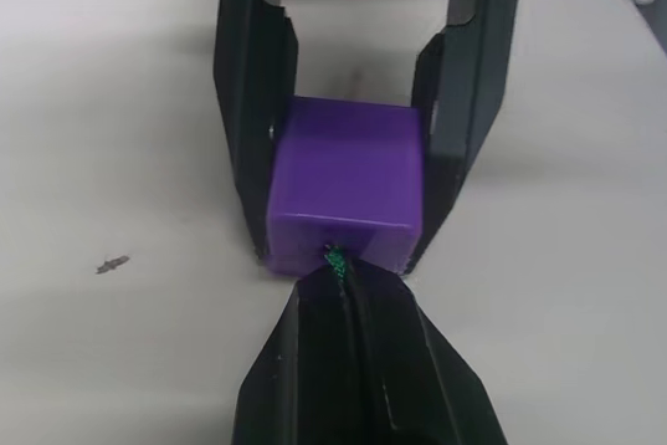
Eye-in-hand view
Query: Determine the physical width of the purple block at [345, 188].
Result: 0.028 m
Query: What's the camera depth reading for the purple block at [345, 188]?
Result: 0.091 m
